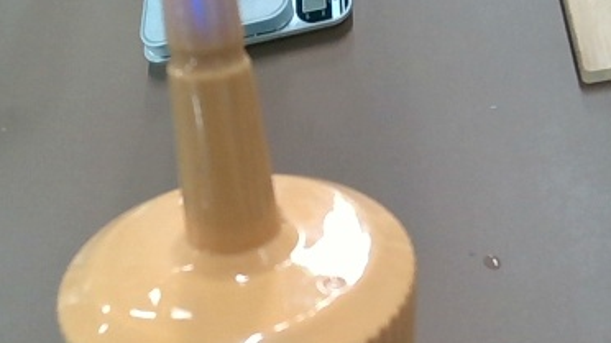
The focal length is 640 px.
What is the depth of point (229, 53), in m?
0.07
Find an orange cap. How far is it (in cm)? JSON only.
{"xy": [235, 315], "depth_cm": 7.5}
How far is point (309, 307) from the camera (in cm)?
7.6
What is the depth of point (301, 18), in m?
0.56
